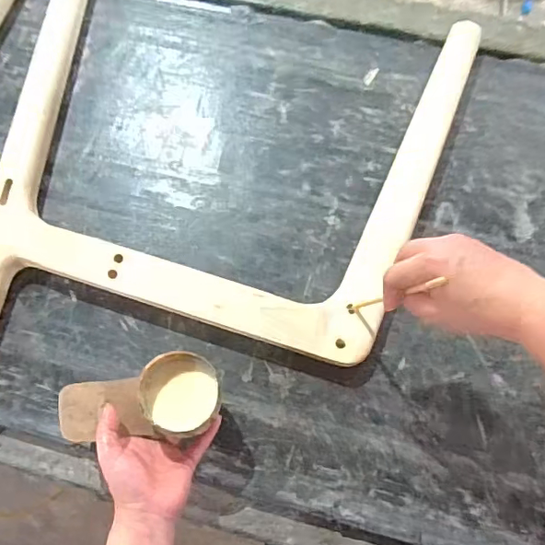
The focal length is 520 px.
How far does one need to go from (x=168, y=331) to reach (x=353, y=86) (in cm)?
37.8

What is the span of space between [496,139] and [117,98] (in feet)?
1.54

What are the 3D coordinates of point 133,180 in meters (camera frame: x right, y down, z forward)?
(-0.174, -0.107, 0.669)

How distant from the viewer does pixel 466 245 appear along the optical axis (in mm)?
416

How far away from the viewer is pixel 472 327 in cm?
38.5

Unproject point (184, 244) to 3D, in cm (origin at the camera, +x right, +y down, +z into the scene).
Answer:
(-10.9, -2.9, 64.5)

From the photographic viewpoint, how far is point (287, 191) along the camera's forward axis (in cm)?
64.6

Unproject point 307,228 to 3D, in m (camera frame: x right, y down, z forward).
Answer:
(0.039, -0.046, 0.632)

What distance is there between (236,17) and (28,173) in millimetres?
326

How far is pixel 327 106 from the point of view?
68.4 centimetres

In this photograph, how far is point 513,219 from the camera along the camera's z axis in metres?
0.62

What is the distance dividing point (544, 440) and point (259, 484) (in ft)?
1.03

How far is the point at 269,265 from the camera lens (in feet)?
2.05

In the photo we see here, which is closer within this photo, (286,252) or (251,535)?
(251,535)

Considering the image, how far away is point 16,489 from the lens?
115.9 cm

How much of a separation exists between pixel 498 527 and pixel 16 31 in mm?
846

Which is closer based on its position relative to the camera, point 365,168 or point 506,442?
point 506,442

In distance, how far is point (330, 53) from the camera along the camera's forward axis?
0.71m

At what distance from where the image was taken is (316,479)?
539mm

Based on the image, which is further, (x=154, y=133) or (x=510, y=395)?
(x=154, y=133)

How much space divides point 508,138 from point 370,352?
0.31 m

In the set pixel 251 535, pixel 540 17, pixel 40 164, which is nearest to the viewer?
pixel 251 535

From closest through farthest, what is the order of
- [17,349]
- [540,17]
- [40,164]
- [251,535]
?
[251,535]
[17,349]
[40,164]
[540,17]
